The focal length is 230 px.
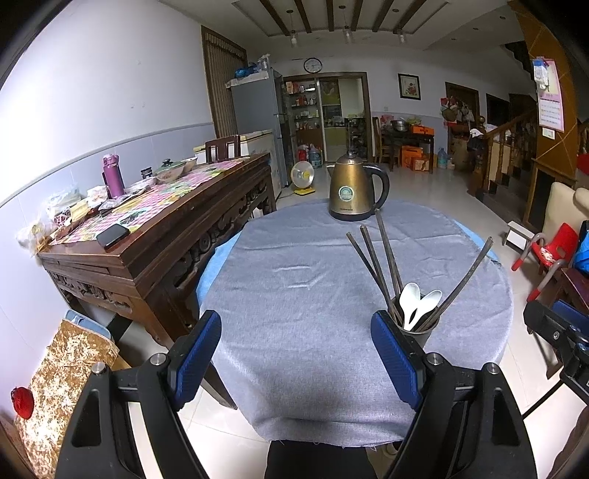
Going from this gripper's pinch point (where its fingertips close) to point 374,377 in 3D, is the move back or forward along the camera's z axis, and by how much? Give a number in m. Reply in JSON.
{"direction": "forward", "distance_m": 0.172}

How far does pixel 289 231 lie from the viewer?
0.74 metres

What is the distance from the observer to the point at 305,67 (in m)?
3.50

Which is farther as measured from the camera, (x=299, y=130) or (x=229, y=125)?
(x=299, y=130)

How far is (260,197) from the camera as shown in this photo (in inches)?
41.87

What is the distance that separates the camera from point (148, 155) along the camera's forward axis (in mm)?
1381

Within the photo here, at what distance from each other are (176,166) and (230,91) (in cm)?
262.0

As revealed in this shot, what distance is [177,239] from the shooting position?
1.637ft

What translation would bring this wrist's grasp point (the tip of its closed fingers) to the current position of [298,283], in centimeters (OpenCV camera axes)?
(1.0, 3.5, 39.0)

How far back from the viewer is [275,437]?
0.839 ft

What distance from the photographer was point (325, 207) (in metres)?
0.87

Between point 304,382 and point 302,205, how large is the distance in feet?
2.38

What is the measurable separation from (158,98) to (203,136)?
818mm

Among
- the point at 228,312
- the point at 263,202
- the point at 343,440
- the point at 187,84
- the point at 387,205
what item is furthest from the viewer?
the point at 187,84

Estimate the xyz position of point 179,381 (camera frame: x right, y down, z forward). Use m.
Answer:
(-0.043, 0.048, 0.067)

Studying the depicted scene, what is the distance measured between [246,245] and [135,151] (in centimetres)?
136.8

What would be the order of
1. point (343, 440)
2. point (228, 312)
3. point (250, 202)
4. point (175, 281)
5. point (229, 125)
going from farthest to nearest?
1. point (229, 125)
2. point (250, 202)
3. point (175, 281)
4. point (228, 312)
5. point (343, 440)

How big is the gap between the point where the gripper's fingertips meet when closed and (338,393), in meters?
0.25

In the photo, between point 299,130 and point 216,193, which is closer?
point 216,193

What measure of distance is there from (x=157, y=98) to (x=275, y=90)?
1.70 meters

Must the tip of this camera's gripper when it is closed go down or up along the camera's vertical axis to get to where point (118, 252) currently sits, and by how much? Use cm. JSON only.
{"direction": "up", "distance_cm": 3.5}

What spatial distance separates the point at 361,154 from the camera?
15.379 ft

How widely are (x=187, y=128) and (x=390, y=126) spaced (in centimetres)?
356.7

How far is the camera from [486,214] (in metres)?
1.98

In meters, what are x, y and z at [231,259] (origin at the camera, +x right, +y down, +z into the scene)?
(-0.180, 0.018, 0.632)

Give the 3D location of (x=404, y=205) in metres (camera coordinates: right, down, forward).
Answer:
(0.450, -0.192, 0.828)

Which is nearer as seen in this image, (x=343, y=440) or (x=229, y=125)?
(x=343, y=440)
